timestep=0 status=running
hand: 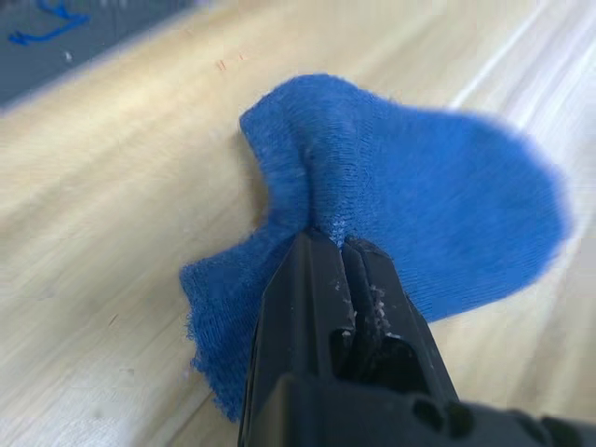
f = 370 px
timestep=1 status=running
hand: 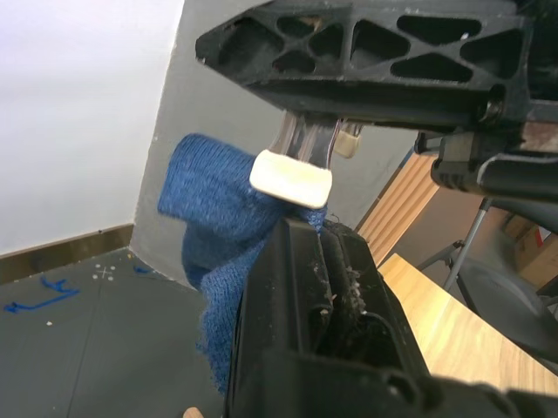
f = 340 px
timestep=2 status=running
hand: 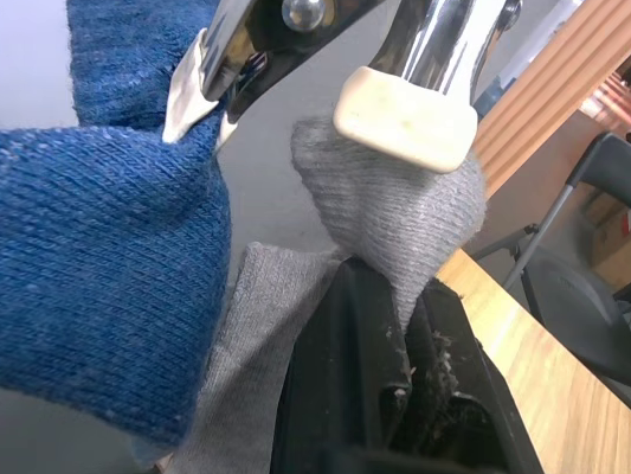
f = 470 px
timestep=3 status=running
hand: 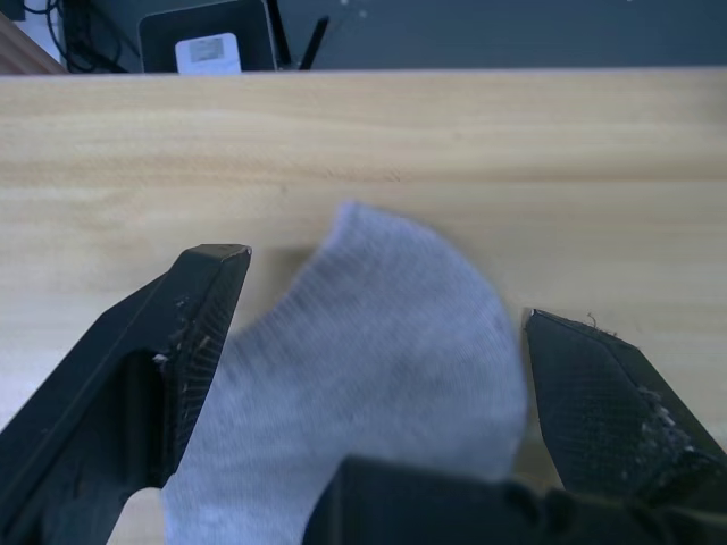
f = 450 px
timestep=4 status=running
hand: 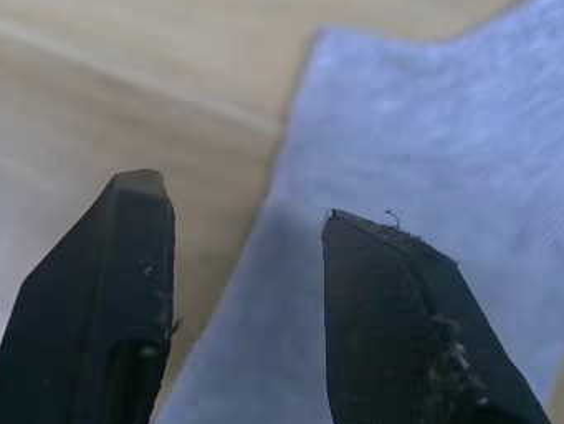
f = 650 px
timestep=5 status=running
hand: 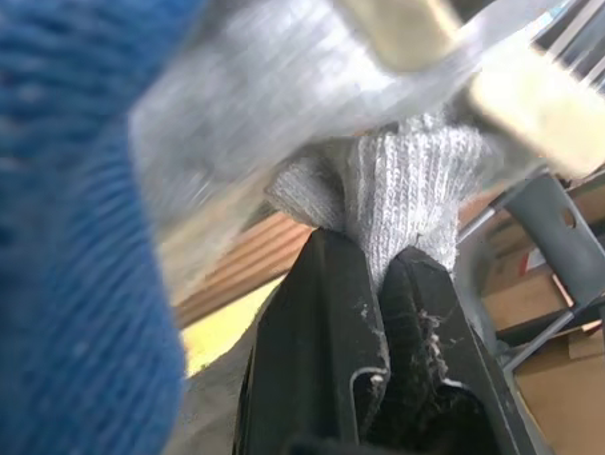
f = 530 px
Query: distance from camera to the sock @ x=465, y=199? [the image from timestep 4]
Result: The estimated depth of the sock @ x=465, y=199 from the camera is 153 millimetres.
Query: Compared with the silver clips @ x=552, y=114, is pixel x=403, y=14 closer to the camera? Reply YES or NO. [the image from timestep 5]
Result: YES
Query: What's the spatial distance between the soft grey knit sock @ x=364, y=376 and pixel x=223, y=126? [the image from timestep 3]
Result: Going straight from the soft grey knit sock @ x=364, y=376 to pixel x=223, y=126 covers 80 millimetres.
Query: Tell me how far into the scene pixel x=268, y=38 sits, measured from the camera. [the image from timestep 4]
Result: Looking through the camera, pixel x=268, y=38 is about 153 millimetres away.
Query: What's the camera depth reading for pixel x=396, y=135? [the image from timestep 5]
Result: Pixel x=396, y=135 sits 81 millimetres from the camera.
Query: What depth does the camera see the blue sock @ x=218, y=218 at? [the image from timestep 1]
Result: The depth of the blue sock @ x=218, y=218 is 110 millimetres.
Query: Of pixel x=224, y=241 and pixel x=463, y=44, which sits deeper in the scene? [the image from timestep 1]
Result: Checking pixel x=224, y=241 against pixel x=463, y=44, the farther from the camera turns out to be pixel x=224, y=241.
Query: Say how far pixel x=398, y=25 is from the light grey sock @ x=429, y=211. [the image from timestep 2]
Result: Between pixel x=398, y=25 and the light grey sock @ x=429, y=211, the distance is 28 millimetres.
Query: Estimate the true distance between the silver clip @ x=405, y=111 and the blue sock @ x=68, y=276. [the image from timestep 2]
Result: Taking depth into account, the silver clip @ x=405, y=111 and the blue sock @ x=68, y=276 are 56 millimetres apart.
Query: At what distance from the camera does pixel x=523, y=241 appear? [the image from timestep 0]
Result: Pixel x=523, y=241 sits 130 millimetres from the camera.
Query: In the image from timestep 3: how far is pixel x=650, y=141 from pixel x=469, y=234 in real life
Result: As the crow flies, pixel x=469, y=234 to pixel x=650, y=141 is 63 millimetres.
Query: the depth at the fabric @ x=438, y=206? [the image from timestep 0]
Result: In camera coordinates, the fabric @ x=438, y=206 has a depth of 124 millimetres.
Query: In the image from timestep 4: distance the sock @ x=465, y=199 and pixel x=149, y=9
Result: The distance of the sock @ x=465, y=199 from pixel x=149, y=9 is about 85 millimetres.
